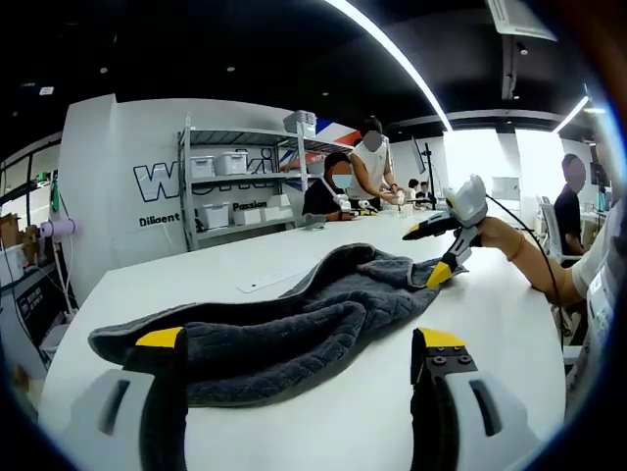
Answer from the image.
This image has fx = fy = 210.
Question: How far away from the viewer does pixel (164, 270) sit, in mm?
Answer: 597 millimetres

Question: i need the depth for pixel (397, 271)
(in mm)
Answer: 372 millimetres

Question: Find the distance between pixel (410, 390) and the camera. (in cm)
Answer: 14 centimetres

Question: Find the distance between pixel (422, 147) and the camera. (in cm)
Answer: 550 centimetres

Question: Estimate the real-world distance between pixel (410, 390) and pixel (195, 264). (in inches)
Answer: 29 inches

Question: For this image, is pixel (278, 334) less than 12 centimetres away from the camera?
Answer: no

